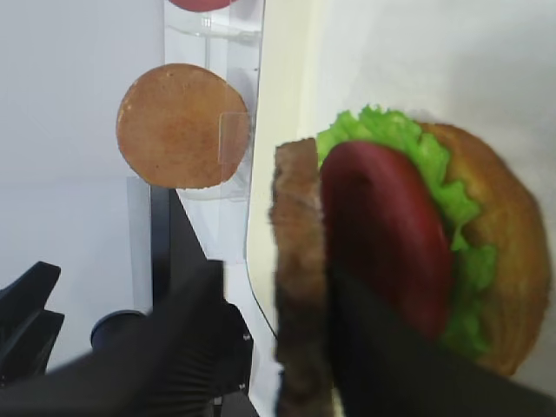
| claw tip to the patty seen at x=300, y=287 distance (inches) | 0.8 |
| claw tip to the tomato slice seen at x=387, y=235 distance (inches) | 1.5 |
